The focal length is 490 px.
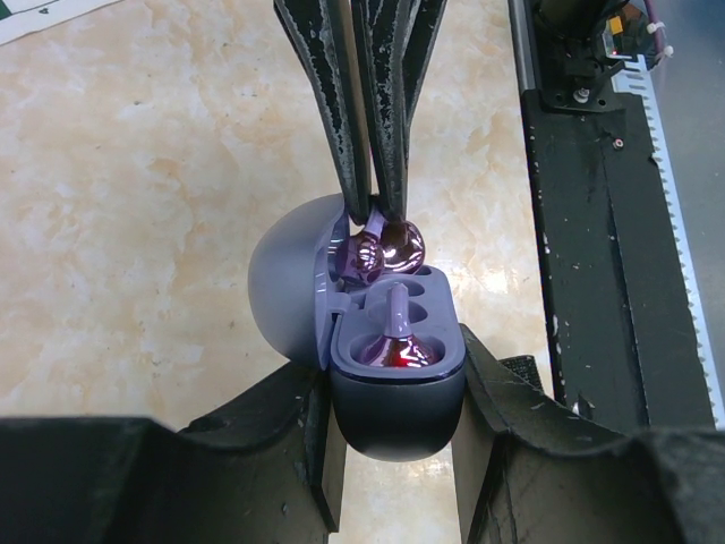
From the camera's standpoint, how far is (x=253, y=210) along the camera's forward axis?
353 mm

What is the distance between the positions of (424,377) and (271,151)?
31.4cm

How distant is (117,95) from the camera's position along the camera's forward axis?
36.9 cm

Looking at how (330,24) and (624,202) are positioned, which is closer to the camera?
(330,24)

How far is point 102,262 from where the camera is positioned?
329mm

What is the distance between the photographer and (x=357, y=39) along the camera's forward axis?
4.06 inches

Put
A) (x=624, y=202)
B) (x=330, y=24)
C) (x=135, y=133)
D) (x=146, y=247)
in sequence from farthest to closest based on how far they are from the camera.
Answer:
(x=624, y=202) → (x=135, y=133) → (x=146, y=247) → (x=330, y=24)

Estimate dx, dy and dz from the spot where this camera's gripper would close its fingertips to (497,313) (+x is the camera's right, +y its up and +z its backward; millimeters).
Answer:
(88, -11, -201)

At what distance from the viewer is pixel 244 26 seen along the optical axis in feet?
1.32

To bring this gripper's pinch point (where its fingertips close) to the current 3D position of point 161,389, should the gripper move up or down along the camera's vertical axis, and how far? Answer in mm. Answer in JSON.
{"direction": "down", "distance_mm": 53}

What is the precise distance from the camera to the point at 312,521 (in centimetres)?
7.8

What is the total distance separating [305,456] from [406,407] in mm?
25

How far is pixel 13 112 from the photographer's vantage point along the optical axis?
14.00 inches

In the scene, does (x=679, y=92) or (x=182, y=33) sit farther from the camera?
(x=679, y=92)

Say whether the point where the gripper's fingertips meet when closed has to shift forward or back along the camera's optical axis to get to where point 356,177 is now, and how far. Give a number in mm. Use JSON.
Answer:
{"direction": "back", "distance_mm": 32}

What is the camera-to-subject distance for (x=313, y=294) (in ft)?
0.30

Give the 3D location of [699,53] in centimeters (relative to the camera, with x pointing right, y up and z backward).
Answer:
(33.4, 21.6, -45.7)

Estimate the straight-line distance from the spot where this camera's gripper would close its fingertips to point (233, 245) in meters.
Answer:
0.22

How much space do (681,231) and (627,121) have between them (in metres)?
0.11

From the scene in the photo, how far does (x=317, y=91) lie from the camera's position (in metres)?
0.11

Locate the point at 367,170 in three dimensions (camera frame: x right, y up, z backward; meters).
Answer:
(0.001, 0.024, -0.118)

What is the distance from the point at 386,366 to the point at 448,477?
0.831 feet

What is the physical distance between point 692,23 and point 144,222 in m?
0.55

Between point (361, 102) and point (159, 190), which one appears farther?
point (159, 190)

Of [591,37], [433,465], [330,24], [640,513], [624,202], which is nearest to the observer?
[640,513]

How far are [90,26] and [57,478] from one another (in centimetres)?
44.6

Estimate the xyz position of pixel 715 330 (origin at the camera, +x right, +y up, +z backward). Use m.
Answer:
(0.276, -0.046, -0.361)
